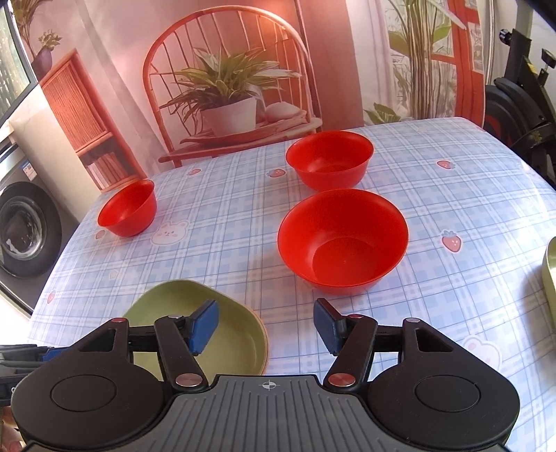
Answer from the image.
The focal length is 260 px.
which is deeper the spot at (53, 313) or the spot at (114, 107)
spot at (114, 107)
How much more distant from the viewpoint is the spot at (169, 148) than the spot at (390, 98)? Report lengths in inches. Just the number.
5.5
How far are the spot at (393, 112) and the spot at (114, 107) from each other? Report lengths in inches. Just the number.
30.5
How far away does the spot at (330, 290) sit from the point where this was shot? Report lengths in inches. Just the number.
8.4
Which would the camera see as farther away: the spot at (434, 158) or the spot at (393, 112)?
spot at (393, 112)
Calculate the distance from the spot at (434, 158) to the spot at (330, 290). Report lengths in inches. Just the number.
12.3
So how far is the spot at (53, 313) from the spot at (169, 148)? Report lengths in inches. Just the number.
21.6
